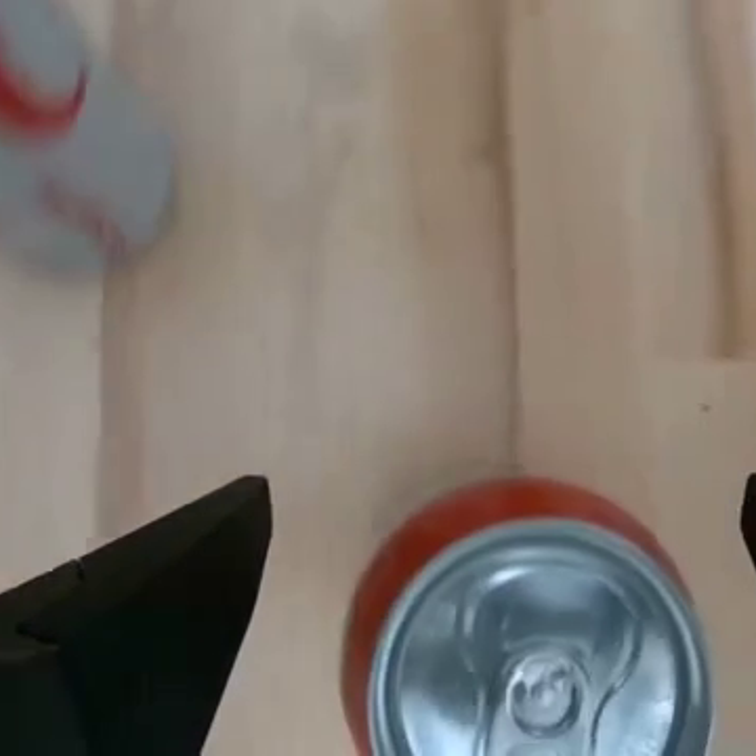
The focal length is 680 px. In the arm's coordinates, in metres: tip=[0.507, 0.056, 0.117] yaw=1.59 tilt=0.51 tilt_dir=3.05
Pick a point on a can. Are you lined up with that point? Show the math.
Can: at (528, 652)
Spot straight below the gripper: (517, 499)
Gap right in the picture ≈ 0.002 m
Gap up in the picture ≈ -0.022 m
Picture right, in the arm's axes = (cos(yaw), sin(yaw)) = (cos(1.59), sin(1.59)) = (-0.019, 1.000)
Picture up, in the arm's axes = (-sin(yaw), cos(yaw)) = (-1.000, -0.019)
Move = gap right · picture right + gap up · picture up = 0.002 · (-0.019, 1.000) + (-0.022) · (-1.000, -0.019) = (0.022, 0.002) m
Goal = tip + move = (0.507, 0.056) + (0.022, 0.002) = (0.529, 0.058) m
Distance to move = √(0.022² + 0.002²) = 0.022 m
Lined up (within 0.02 m)? 0.022 ≥ 0.02, so no
